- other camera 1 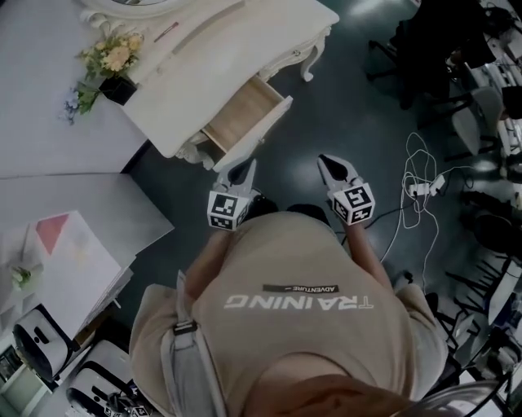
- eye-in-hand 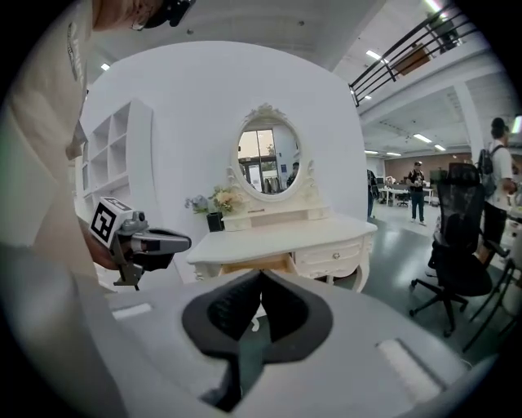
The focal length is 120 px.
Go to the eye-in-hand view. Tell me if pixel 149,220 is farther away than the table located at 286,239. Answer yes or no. yes
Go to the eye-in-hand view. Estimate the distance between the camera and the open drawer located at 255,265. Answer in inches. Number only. 23.4
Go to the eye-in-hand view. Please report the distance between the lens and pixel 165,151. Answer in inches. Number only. 32.9
